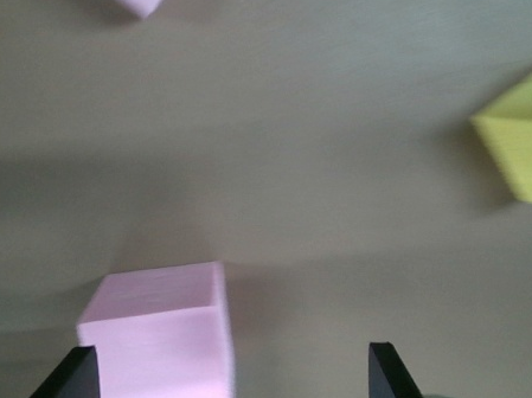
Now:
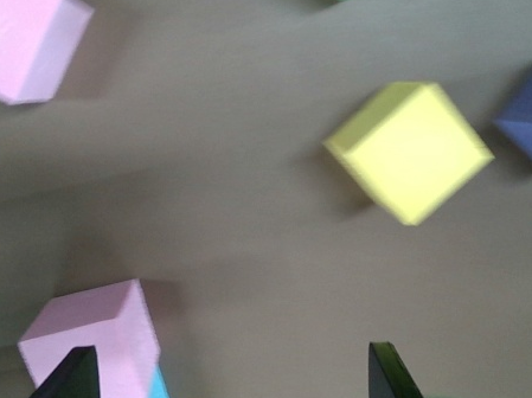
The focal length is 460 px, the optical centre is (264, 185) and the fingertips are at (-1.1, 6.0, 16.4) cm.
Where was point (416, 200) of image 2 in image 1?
out of view
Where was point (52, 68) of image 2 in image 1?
out of view
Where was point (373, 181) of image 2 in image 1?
out of view
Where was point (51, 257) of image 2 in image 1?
[118, 220]
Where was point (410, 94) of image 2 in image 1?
out of view
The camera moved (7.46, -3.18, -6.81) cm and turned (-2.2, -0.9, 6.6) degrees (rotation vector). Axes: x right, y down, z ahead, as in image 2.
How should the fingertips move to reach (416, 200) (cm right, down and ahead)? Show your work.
Same point in image 1: out of view, so can't triangulate
Depth by eye ≈ 27.4 cm
Right of the camera = (x - centre x) × depth / focal length = (416 - 264) × 27.4 / 460 = 9.1 cm
Down from the camera = (y - centre y) × depth / focal length = (200 - 185) × 27.4 / 460 = 0.9 cm
From the fingertips = (right, down, depth) - fingertips = (9.1, 0.9, 27.4) - (-1.1, 6.0, 16.4) = (10.2, -5.1, 11.0) cm
Between the fingers? no
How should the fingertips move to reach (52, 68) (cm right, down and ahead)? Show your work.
Same point in image 1: out of view, so can't triangulate
Depth by eye ≈ 27.0 cm
Right of the camera ≈ -12.6 cm
Down from the camera ≈ -7.0 cm
From the fingertips = (right, down, depth) - fingertips = (-12.6, -7.0, 27.0) - (-1.1, 6.0, 16.4) = (-11.5, -13.0, 10.6) cm
Between the fingers? no
